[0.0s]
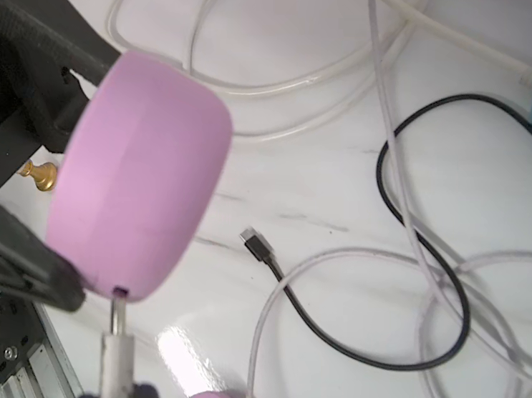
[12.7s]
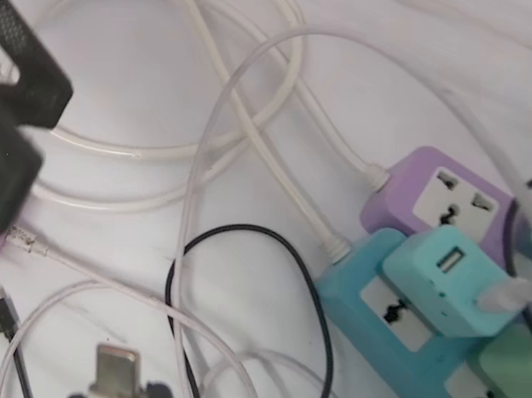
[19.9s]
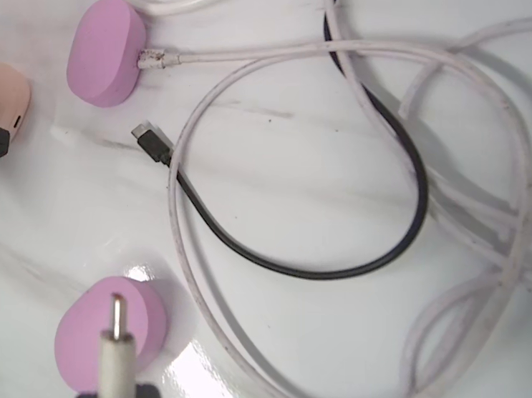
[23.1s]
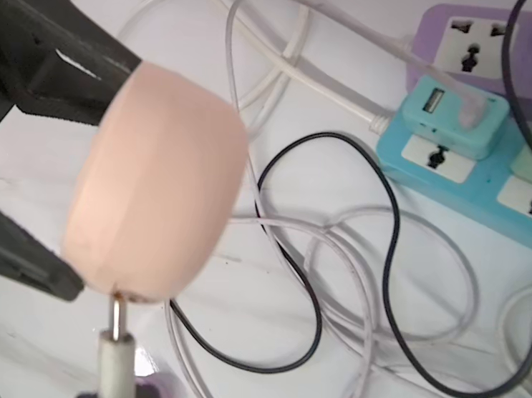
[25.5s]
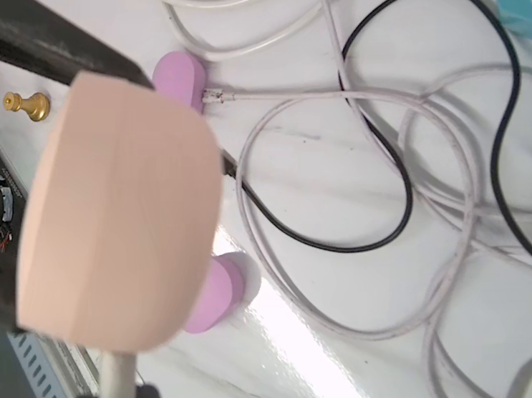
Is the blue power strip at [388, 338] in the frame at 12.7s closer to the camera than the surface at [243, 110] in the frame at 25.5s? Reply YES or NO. YES
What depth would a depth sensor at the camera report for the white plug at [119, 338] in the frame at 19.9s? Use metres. 0.080 m
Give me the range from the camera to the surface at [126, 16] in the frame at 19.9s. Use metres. 0.251 m
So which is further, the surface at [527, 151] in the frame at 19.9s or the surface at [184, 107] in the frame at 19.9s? The surface at [184, 107] in the frame at 19.9s
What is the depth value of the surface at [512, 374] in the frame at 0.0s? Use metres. 0.308 m
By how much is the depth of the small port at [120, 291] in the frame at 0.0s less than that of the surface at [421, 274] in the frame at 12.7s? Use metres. 0.157 m
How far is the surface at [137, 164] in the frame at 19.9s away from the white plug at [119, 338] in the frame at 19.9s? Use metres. 0.188 m
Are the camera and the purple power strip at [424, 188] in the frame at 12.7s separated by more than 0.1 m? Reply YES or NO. YES
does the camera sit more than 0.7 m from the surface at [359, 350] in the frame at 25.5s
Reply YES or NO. NO
